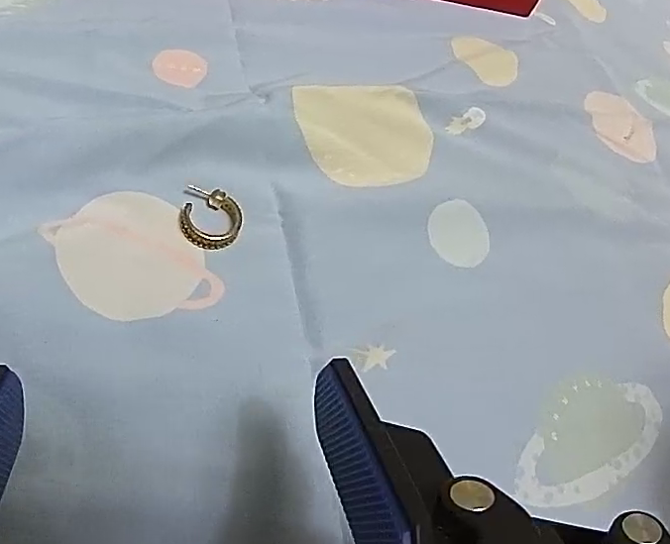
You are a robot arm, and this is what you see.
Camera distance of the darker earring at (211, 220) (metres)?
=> 0.17 m
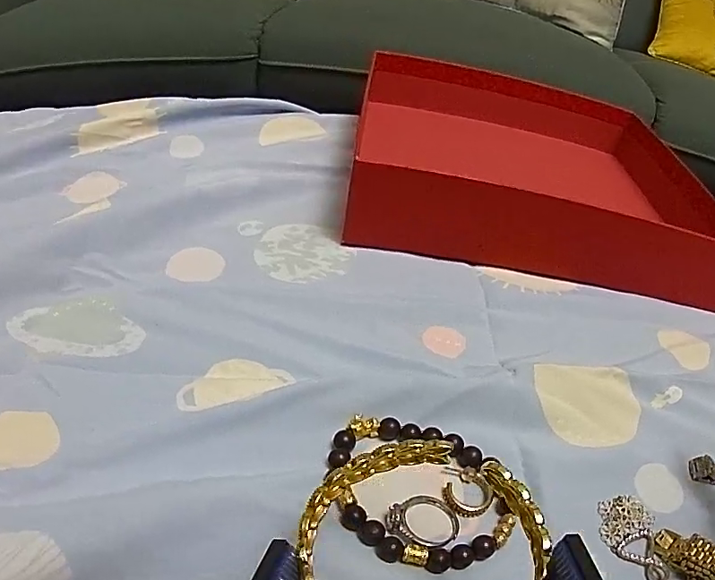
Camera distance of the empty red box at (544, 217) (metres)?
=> 0.26 m
